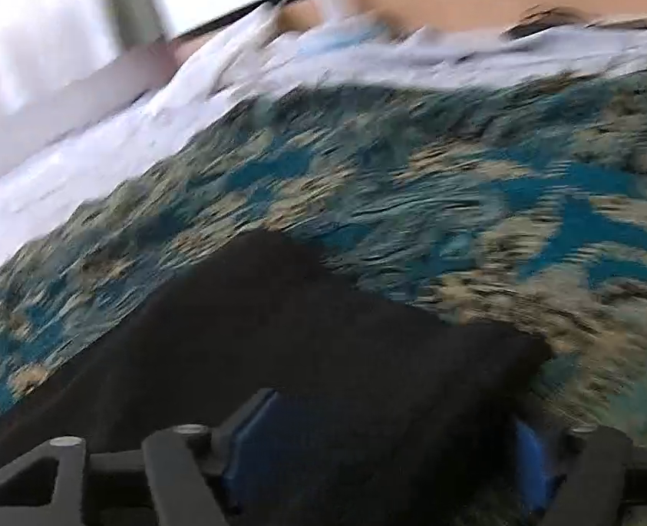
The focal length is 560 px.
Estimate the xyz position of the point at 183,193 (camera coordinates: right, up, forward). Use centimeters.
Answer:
(-11.6, 5.7, 46.5)

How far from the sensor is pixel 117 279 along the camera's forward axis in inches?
14.44

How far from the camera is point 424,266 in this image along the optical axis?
23.6 centimetres

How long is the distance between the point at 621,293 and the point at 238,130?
44.0 centimetres

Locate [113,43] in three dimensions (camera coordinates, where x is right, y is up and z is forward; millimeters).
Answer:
(-659, 668, 1598)

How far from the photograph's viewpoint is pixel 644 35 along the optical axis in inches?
17.48

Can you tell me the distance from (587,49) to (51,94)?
1544mm

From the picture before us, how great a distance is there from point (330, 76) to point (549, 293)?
540mm

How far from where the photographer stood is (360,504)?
12.4 cm

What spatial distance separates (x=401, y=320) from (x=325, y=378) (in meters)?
0.031

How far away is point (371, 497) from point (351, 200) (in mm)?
208

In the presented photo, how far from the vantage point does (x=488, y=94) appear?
1.222ft

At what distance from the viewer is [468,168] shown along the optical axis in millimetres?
297

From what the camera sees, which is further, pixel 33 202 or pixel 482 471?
pixel 33 202

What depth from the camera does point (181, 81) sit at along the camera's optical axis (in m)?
0.988

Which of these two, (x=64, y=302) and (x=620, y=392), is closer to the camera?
(x=620, y=392)

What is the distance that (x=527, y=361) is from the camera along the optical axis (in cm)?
13.9

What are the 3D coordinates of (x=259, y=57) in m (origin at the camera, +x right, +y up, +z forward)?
(-0.117, 0.359, 0.965)

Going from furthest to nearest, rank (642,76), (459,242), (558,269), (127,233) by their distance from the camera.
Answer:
(127,233), (642,76), (459,242), (558,269)

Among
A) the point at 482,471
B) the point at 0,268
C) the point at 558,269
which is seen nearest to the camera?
the point at 482,471

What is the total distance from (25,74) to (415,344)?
1708 millimetres

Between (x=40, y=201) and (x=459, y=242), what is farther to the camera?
(x=40, y=201)

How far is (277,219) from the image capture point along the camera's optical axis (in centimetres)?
33.5
